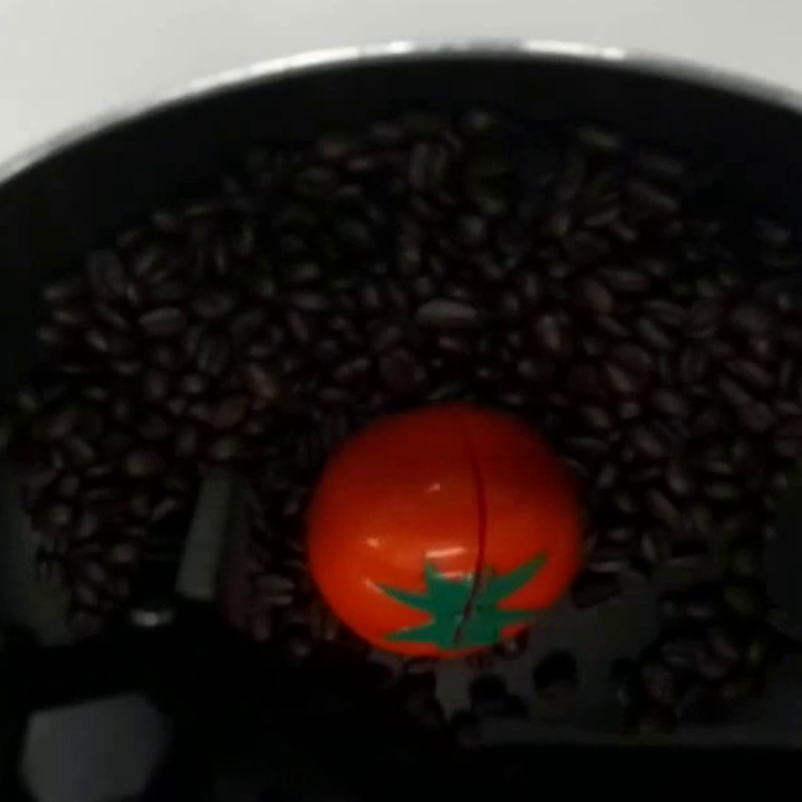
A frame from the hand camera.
* **the tomato measured width:** 0.060 m.
* **the tomato range from camera:** 0.200 m.
